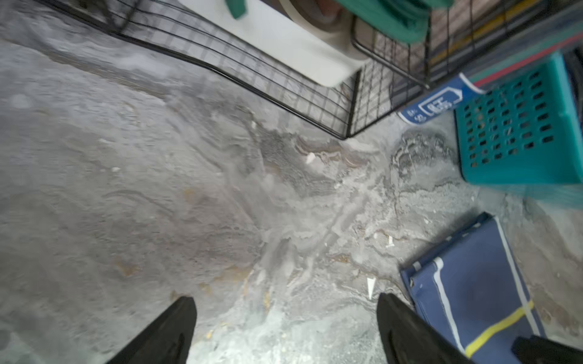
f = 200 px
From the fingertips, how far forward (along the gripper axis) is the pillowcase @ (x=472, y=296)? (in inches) about 3.5 in
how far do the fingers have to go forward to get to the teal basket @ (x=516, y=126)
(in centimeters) about 14.8 cm
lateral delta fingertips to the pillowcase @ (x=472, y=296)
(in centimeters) 21.0 cm to the right
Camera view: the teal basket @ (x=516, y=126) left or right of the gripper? right
